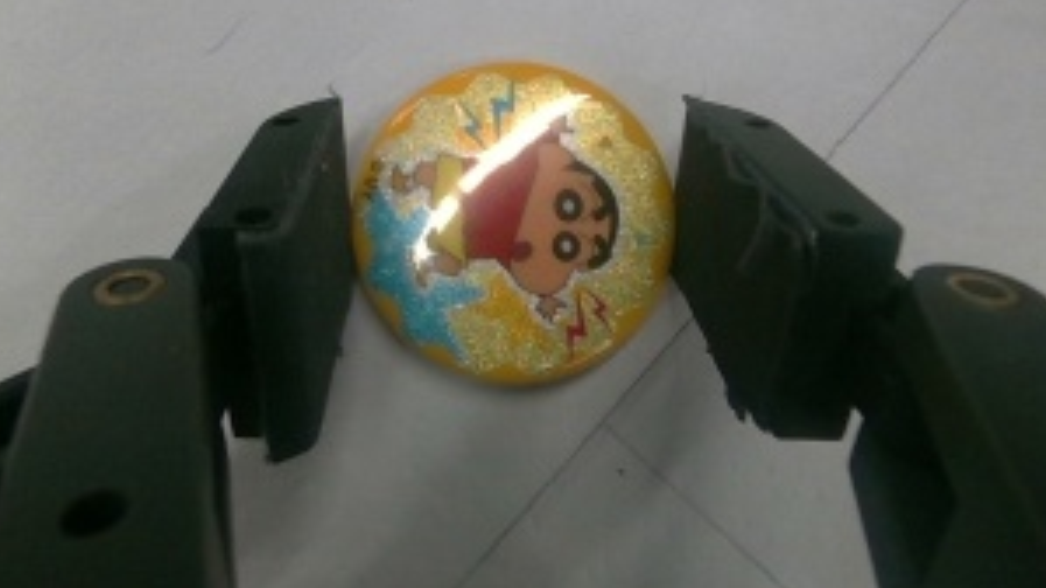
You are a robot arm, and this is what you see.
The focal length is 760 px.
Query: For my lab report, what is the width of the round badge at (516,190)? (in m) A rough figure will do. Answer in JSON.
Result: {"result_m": 0.04}
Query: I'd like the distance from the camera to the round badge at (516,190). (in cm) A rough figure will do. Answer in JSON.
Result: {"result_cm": 10}
